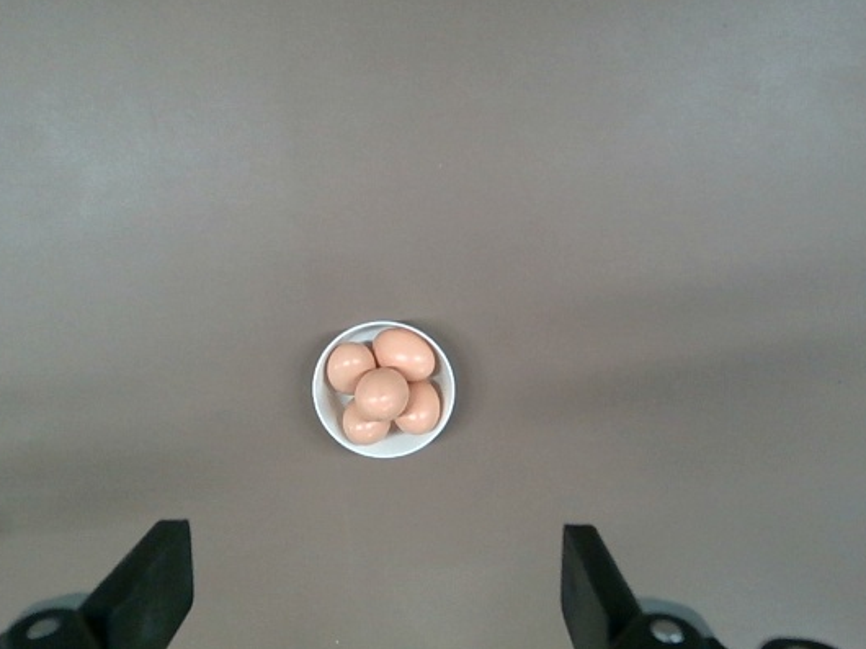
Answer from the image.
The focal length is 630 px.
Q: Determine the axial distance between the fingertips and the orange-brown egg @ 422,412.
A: About 13.6 in
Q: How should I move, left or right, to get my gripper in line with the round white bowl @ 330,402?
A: Left
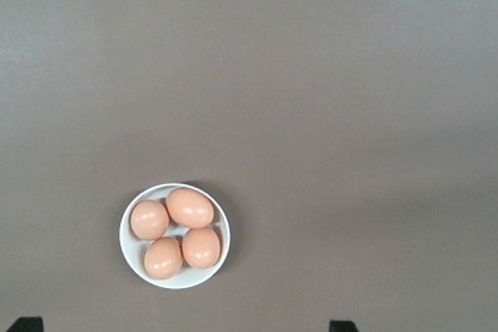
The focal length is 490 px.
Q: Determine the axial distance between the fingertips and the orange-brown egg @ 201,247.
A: About 13.1 in
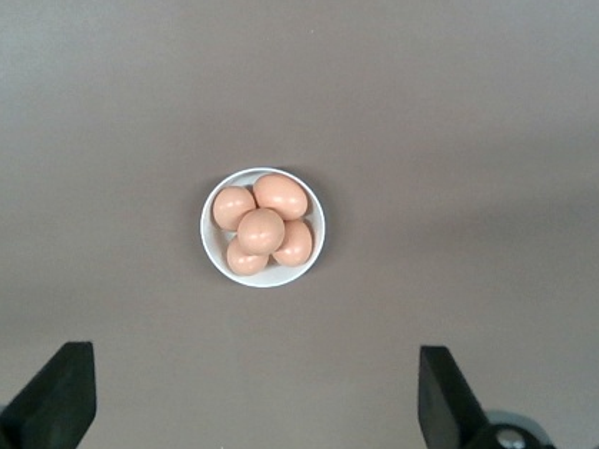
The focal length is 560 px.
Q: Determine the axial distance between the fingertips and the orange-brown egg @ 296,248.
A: About 13.7 in
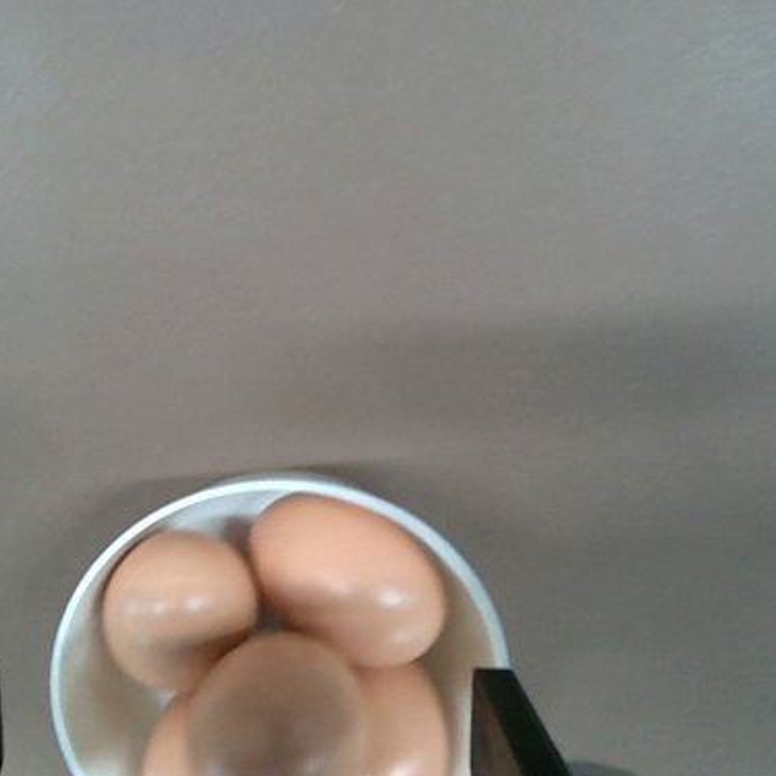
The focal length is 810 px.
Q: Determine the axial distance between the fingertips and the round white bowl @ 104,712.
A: About 1.9 in
